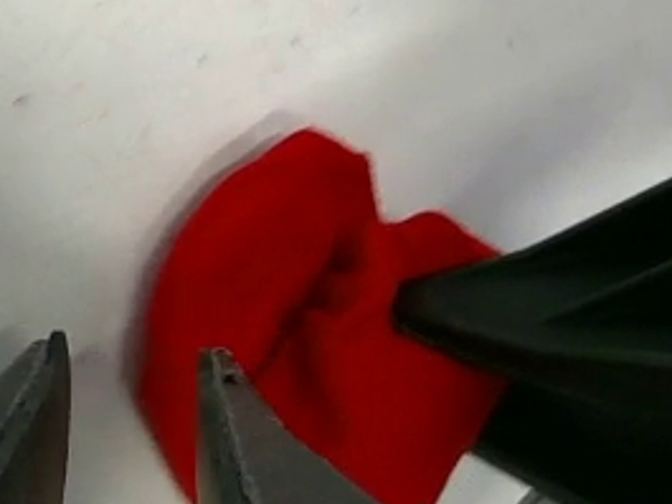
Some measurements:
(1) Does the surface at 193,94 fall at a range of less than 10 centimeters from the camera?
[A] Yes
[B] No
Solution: B
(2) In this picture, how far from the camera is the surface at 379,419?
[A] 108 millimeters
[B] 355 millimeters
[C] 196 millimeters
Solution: C
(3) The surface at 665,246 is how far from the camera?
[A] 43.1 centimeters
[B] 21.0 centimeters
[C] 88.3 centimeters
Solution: B
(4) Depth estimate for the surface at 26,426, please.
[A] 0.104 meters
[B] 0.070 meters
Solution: A
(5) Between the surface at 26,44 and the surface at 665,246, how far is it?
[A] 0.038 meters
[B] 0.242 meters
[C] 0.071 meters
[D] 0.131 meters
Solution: D
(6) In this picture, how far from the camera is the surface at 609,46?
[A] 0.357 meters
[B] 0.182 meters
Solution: A
